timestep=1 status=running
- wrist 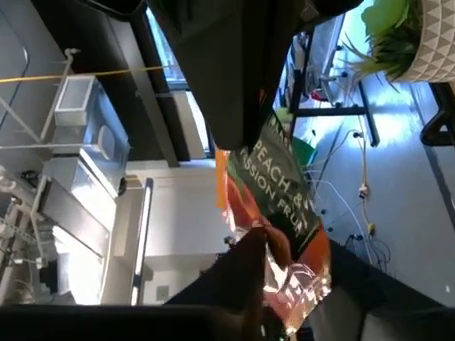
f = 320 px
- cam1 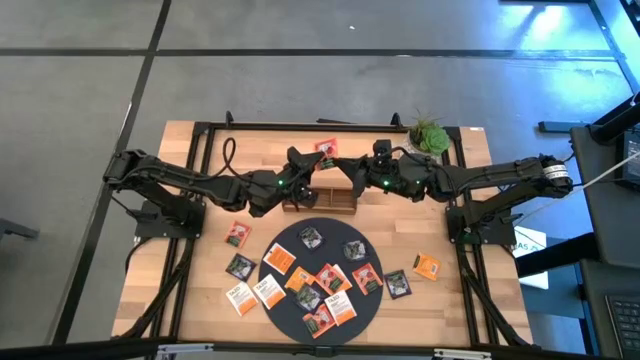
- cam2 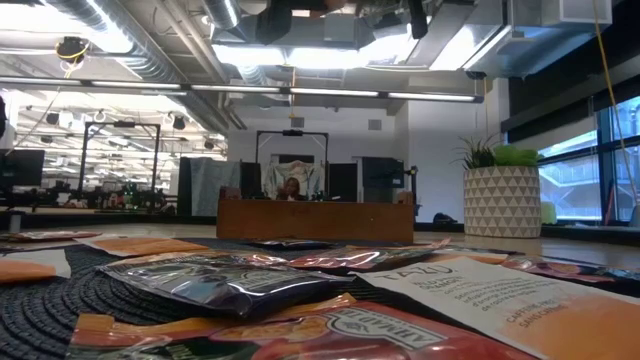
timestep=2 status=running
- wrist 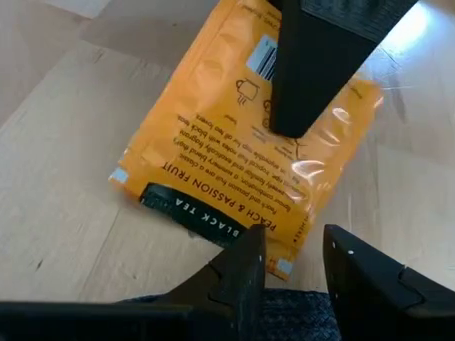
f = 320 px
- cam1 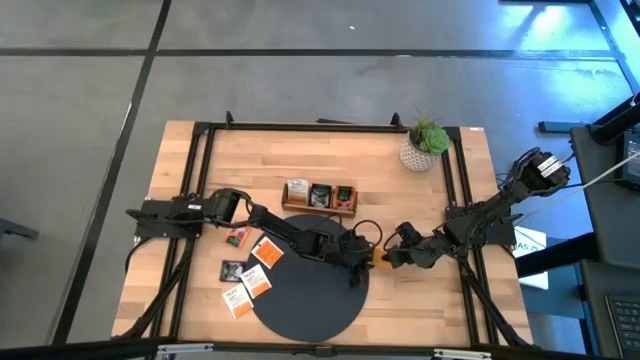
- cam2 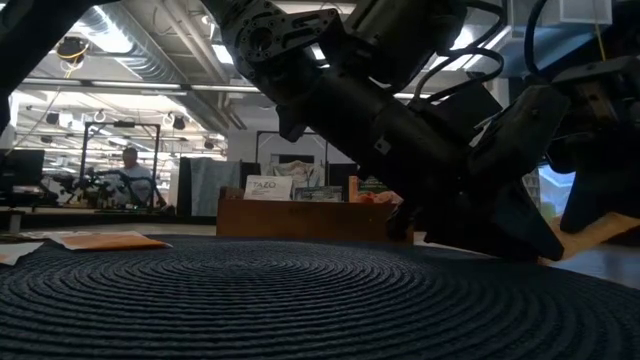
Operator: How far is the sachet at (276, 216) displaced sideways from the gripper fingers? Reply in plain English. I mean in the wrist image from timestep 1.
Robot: Approximately 0.003 m to the left.
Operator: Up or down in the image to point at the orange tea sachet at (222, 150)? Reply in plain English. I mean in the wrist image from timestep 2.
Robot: Nudge it up.
